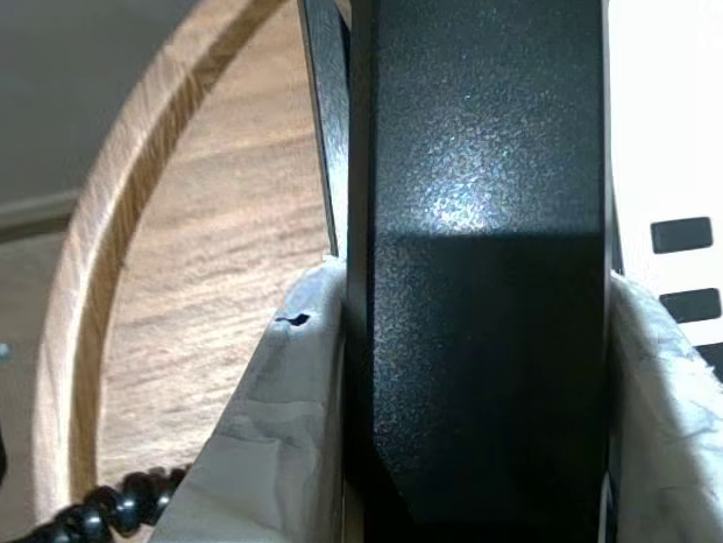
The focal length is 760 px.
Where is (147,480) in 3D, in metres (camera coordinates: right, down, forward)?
(-0.063, 0.062, 0.223)

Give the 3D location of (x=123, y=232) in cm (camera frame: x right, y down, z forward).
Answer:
(-7.3, -1.2, 23.7)

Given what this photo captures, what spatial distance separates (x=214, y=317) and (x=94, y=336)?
0.117 feet

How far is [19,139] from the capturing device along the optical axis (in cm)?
61.4

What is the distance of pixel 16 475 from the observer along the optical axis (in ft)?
2.605

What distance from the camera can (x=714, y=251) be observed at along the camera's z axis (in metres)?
0.206

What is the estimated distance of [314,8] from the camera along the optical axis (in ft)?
0.855

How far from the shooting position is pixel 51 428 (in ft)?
0.711

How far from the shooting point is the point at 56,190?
752 millimetres

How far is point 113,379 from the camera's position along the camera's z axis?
23.1cm

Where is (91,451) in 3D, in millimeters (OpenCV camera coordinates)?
(-79, 53, 222)

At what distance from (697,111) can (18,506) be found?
2.589 feet

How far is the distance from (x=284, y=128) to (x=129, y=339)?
86 mm

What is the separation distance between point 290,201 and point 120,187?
53 millimetres

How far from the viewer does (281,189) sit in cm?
25.3

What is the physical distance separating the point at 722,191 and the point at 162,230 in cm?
16.8

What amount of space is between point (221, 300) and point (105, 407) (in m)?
0.047

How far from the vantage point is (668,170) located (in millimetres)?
210
